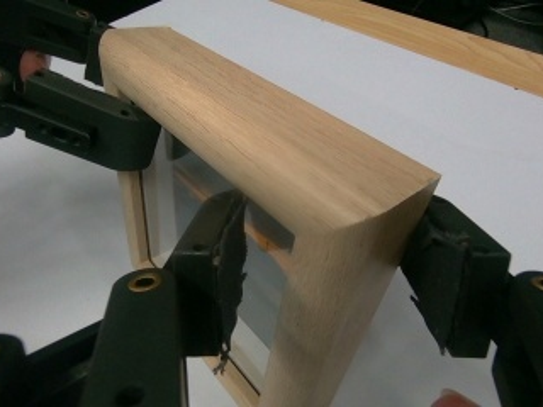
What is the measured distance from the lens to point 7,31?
148 millimetres

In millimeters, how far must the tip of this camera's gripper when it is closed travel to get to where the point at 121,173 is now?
84

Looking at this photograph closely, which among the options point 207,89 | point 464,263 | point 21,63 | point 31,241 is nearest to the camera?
point 464,263

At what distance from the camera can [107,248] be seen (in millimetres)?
223

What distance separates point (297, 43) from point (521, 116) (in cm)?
20.2

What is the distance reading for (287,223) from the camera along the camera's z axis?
7.3 centimetres

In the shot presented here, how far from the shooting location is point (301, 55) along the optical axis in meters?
0.333

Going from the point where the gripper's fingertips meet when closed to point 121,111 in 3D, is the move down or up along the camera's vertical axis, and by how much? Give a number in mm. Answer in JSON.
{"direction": "up", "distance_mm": 34}

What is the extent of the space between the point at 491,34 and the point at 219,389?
1.699 metres

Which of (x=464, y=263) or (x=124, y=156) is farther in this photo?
(x=124, y=156)

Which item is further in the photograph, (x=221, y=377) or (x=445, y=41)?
(x=445, y=41)

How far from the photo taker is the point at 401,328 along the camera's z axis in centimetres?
16.9

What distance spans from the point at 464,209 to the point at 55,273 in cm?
23.8

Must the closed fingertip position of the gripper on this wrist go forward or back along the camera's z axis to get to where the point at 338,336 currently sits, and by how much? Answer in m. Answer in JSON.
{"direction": "back", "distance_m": 0.026}

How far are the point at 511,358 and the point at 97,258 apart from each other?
21.3cm

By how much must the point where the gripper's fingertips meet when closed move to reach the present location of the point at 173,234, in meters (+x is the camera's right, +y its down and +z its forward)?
(-0.057, 0.005, 0.054)

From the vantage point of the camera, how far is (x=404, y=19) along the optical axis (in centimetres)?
39.2

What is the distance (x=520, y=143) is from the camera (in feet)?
0.757

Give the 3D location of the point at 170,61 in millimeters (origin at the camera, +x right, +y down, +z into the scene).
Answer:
(-28, -40, 105)

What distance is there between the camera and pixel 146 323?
5.6 centimetres

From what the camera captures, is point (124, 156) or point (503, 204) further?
point (503, 204)

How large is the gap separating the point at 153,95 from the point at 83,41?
0.280ft

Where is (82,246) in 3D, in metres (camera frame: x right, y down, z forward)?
(-0.115, 0.026, 0.227)

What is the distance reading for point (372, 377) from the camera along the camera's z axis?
0.518 ft

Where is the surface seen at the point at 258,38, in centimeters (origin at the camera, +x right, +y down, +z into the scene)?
(-1.2, -16.4, 36.5)

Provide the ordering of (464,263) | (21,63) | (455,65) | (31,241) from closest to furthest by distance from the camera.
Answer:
(464,263) → (21,63) → (31,241) → (455,65)
